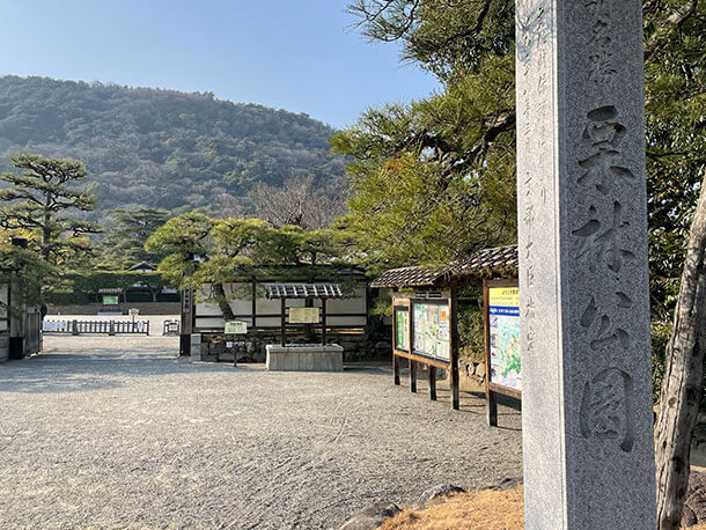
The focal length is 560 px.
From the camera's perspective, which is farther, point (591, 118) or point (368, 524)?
point (368, 524)

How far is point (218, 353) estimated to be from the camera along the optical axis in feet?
50.0

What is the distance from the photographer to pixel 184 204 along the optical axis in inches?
2645

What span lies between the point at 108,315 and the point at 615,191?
106 ft

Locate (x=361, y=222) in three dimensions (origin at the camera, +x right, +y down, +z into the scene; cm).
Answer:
(9, -45, 603)

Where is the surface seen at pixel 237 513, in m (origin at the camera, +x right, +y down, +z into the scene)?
(-0.89, 1.92, 4.28)

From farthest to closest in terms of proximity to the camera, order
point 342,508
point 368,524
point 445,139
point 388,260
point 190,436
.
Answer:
1. point 388,260
2. point 190,436
3. point 445,139
4. point 342,508
5. point 368,524

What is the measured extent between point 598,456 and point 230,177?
73210 millimetres

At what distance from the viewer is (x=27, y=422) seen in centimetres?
731

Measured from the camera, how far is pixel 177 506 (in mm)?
4389

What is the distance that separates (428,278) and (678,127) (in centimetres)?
393

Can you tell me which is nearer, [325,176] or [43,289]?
[43,289]

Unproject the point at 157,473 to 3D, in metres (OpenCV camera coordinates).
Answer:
(-1.85, 1.98, 5.23)

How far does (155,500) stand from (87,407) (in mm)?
4579

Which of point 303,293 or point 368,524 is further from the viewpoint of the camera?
point 303,293

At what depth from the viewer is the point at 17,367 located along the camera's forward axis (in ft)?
43.6

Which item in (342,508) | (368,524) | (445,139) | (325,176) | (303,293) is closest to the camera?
(368,524)

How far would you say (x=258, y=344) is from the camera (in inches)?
611

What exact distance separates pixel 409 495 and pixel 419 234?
2432mm

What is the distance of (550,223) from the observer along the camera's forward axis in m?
2.10

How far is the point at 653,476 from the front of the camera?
79.8 inches

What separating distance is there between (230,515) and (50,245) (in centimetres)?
2008

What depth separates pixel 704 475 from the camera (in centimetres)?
380
